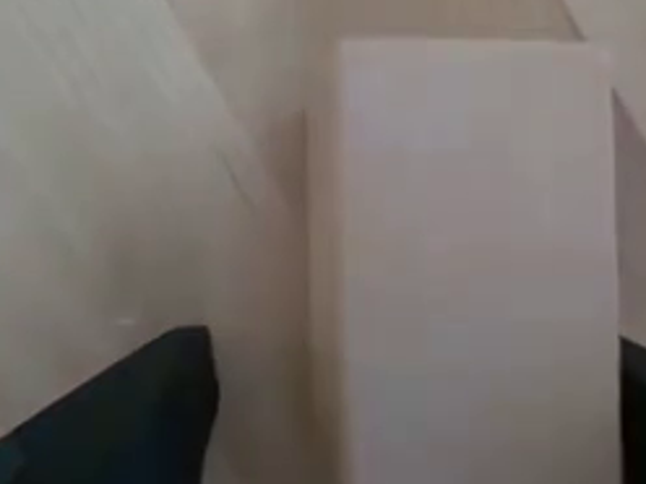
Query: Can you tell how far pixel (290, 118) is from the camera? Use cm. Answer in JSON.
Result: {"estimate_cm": 10.9}
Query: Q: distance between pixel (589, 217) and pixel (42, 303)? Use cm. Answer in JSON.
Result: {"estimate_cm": 6.5}
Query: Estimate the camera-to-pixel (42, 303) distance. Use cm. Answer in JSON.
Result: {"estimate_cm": 10.3}
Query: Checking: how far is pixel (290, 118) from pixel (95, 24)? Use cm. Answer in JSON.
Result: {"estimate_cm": 2.7}
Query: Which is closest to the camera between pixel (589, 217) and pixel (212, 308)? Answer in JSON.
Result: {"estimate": "pixel (589, 217)"}
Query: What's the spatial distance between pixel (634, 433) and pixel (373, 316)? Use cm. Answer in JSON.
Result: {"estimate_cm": 3.2}
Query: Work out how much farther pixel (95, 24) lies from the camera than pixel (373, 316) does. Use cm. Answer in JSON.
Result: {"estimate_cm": 2.3}
